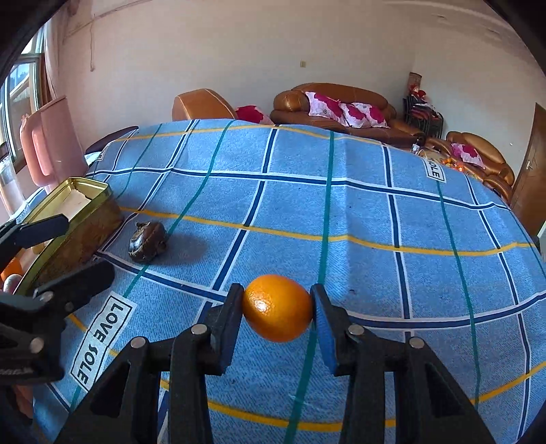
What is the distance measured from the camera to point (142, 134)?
1.034 ft

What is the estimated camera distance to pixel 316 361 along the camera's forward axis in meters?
0.115

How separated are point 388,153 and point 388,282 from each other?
0.580 feet

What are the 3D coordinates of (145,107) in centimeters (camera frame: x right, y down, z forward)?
(-142.7, -140.3, 165.3)

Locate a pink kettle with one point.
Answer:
[51, 143]

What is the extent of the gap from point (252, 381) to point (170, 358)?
6.7 cm

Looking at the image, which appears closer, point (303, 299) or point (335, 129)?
point (303, 299)

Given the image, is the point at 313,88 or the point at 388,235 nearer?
the point at 388,235

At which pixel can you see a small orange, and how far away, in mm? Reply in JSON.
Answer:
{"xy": [277, 308], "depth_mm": 97}

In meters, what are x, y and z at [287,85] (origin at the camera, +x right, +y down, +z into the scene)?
(0.151, -1.883, 2.150)

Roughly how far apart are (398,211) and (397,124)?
3.195 m

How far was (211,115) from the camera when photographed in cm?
101.8

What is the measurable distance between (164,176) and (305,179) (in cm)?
19.8

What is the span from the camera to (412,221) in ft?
0.643

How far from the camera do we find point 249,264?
0.174 m

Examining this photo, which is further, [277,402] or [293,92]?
[293,92]

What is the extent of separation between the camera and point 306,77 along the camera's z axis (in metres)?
2.142

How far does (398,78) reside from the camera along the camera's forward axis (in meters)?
2.458

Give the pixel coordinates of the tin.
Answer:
(85, 219)

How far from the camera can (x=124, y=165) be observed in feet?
0.957
